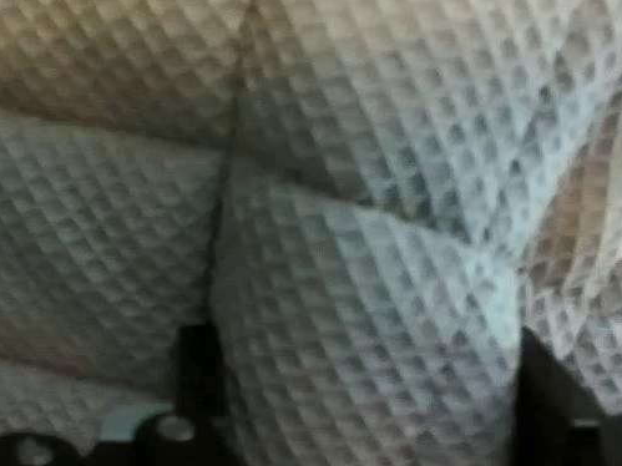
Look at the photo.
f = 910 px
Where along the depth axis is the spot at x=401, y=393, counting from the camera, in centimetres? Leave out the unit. 14.5
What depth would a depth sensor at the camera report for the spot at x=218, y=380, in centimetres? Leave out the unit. 14.7
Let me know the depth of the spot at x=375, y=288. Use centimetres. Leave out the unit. 14.4
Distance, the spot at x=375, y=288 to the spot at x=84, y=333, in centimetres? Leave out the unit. 5.5
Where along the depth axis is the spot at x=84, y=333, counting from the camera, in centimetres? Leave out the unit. 16.2
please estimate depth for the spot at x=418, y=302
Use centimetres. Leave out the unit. 14.5
